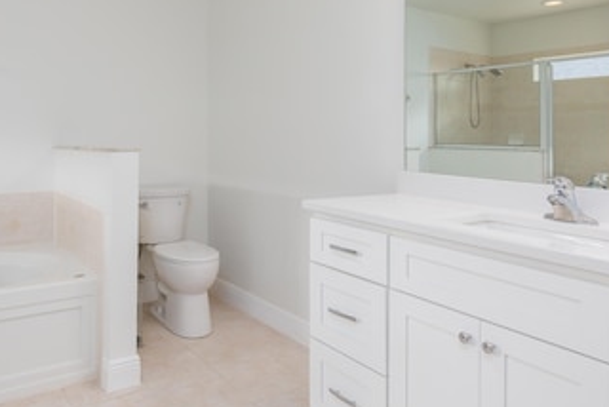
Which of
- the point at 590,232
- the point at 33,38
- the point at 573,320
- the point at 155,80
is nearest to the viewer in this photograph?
the point at 573,320

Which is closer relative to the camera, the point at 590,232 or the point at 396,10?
the point at 590,232

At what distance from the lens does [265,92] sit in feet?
9.45

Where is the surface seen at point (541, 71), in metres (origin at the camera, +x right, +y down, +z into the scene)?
(0.82, -0.48, 1.81)

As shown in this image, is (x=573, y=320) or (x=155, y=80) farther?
(x=155, y=80)

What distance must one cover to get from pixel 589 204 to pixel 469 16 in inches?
32.5

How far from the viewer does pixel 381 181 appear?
2285 mm

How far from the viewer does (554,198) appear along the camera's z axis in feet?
5.54

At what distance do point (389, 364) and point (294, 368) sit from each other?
967mm

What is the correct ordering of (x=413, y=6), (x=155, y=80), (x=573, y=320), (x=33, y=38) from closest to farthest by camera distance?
(x=573, y=320), (x=413, y=6), (x=33, y=38), (x=155, y=80)

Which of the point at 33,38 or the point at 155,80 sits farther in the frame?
the point at 155,80

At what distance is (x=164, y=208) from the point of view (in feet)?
9.65

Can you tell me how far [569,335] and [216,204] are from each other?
2498 mm

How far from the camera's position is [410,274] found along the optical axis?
1.55 m

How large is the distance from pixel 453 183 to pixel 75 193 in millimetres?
1872

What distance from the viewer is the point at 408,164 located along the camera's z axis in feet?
7.13

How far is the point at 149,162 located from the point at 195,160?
1.12 ft

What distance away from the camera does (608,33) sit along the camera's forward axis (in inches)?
64.3

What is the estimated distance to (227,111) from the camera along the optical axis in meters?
3.21

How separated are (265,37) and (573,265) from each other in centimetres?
215

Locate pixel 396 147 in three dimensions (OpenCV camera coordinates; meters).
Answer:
(0.39, -0.26, 2.20)

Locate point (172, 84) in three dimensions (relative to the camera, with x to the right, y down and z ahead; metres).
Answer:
(-0.93, -0.83, 3.23)

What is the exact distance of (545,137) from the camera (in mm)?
1814
